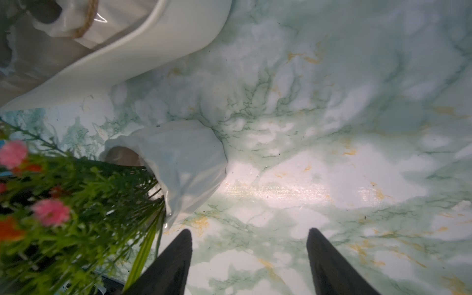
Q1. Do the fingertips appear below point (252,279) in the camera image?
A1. No.

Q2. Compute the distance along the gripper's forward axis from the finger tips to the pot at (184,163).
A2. 5.3 cm.

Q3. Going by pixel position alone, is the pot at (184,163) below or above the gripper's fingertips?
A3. Above.

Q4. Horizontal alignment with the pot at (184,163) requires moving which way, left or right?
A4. Left.

